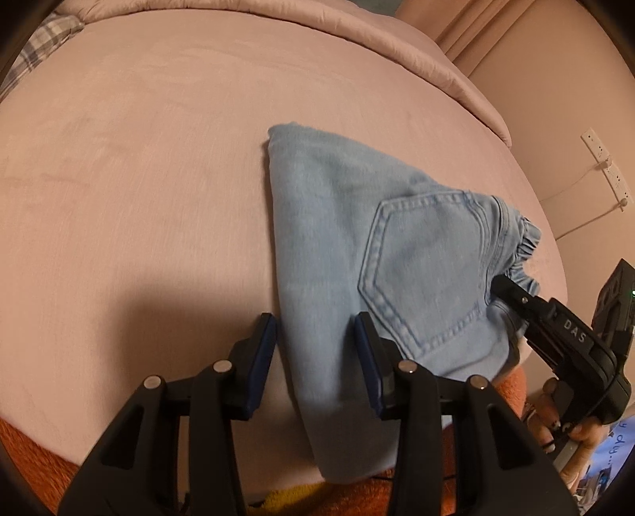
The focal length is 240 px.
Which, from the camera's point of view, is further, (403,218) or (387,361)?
(403,218)

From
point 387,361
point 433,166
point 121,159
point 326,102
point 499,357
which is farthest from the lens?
point 433,166

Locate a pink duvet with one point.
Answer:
(317, 36)

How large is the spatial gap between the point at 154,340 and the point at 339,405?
0.285 feet

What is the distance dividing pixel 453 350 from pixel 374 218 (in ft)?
0.354

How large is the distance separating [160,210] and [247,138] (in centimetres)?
7.8

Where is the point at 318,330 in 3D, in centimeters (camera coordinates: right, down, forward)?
(0.0, 3.2, 10.6)

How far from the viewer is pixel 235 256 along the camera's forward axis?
0.369 feet

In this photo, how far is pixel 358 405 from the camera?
9.9 centimetres

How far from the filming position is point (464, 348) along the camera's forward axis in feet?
0.498

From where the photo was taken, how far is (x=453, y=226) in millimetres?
160

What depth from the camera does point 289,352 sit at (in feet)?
0.343

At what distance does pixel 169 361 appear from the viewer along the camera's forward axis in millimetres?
81

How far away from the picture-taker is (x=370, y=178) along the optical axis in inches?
6.08

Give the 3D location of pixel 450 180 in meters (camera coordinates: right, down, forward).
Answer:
(0.153, -0.093, 0.244)

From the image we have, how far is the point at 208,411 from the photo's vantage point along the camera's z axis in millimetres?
50

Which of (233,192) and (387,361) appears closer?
(387,361)

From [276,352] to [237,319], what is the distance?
0.023m

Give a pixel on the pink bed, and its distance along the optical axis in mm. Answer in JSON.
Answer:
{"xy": [139, 199], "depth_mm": 101}
